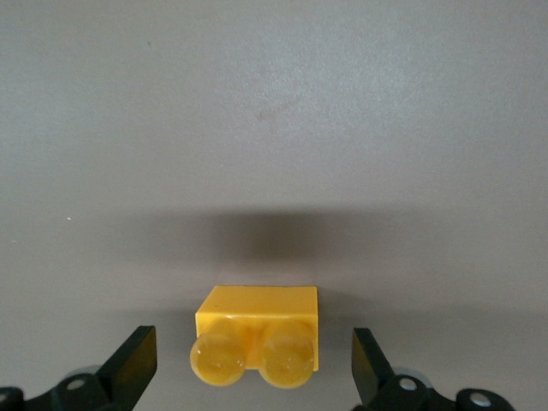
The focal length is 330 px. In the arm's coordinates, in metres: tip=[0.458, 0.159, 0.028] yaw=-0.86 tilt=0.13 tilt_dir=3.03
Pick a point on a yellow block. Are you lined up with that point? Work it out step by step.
Yellow block: at (261, 329)
Spot straight below the gripper: (255, 334)
Offset right in the image: about 0.003 m
Offset up in the image: about 0.002 m
Image right, in the arm's axes = (cos(yaw), sin(yaw)) = (cos(-0.86), sin(-0.86)) = (0.652, -0.758)
Image up, in the arm's axes = (-sin(yaw), cos(yaw)) = (0.758, 0.652)
Move = offset right * image right + offset up * image up = 0.003 * (0.652, -0.758) + 0.002 * (0.758, 0.652) = (0.003, -0.001) m
Goal = tip + move = (0.458, 0.159) + (0.003, -0.001) = (0.461, 0.158) m
Length of the move = sqrt(0.003^2 + (-0.001)^2) = 0.003 m
Lined up (within 0.02 m)? 0.003 < 0.02, so yes
